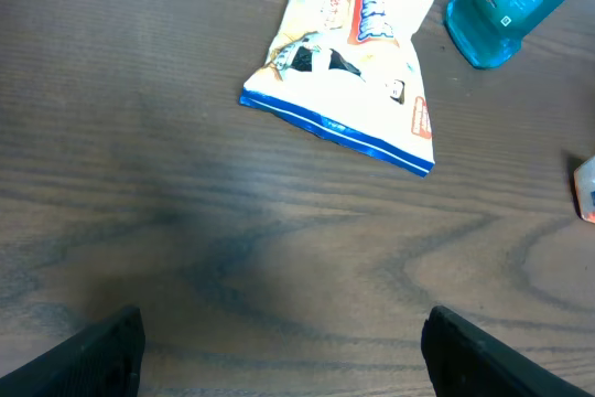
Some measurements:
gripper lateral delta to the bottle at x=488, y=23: Right: 17.7 centimeters.
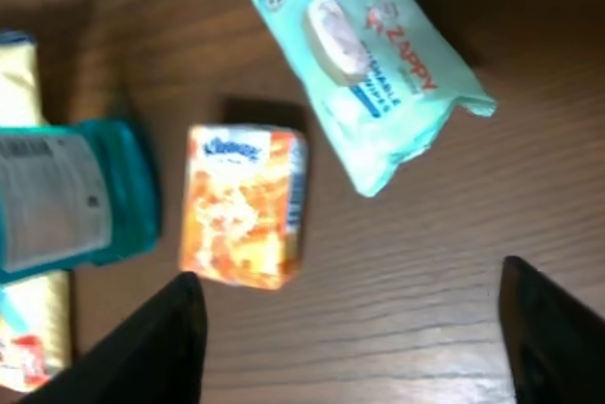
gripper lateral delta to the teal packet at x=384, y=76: Right: 1.8 centimeters.
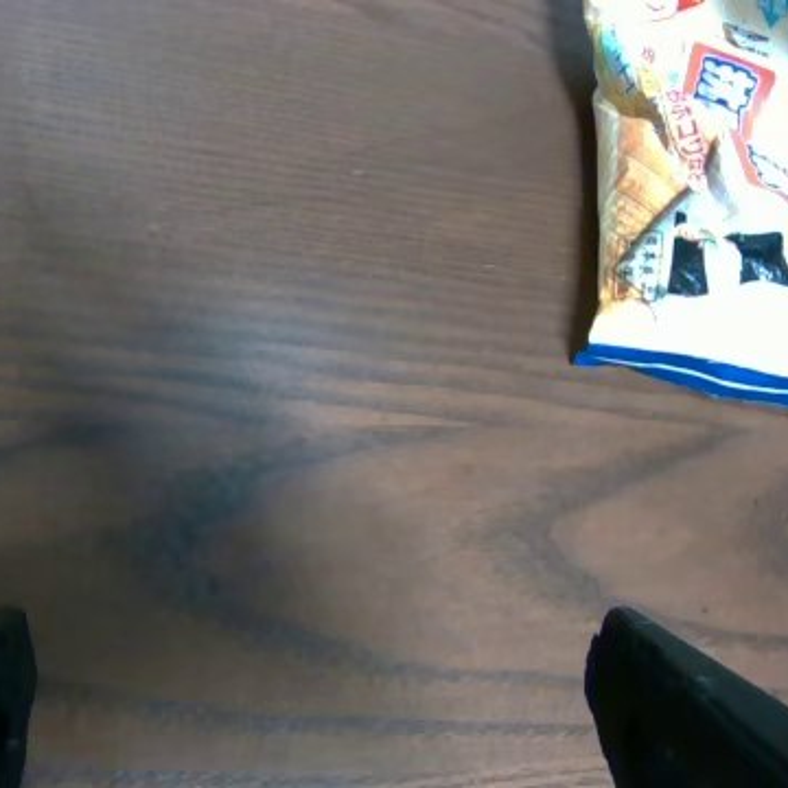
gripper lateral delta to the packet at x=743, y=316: Right: 15.6 centimeters.
